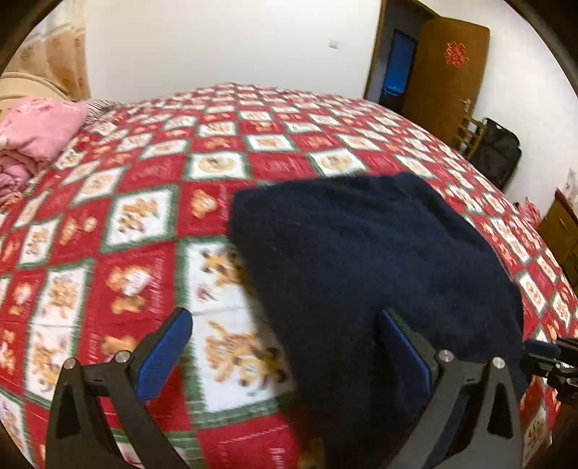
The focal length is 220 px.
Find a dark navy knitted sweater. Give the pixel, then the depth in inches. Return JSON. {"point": [379, 260], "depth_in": 5}
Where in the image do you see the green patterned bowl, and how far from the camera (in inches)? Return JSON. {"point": null, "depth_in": null}
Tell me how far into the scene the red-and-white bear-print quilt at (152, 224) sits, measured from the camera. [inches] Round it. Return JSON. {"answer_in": 8}
